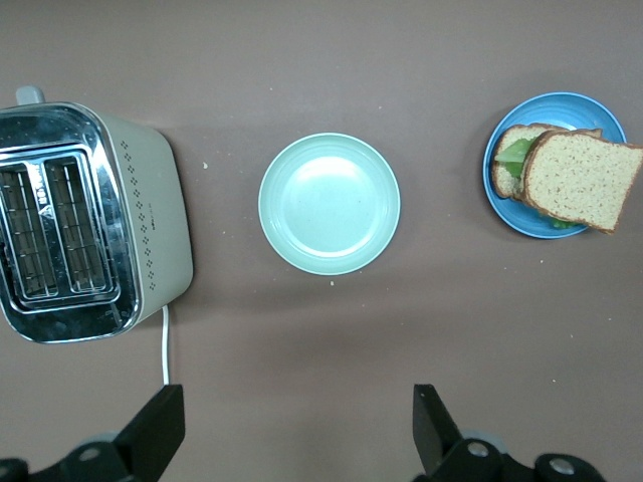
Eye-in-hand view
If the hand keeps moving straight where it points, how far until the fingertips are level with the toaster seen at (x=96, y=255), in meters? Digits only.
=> 0.249
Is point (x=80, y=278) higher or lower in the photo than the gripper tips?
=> higher
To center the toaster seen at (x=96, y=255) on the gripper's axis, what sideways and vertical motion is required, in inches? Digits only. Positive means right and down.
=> (-9.1, -1.2)
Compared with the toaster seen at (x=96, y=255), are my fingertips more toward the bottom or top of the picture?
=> bottom
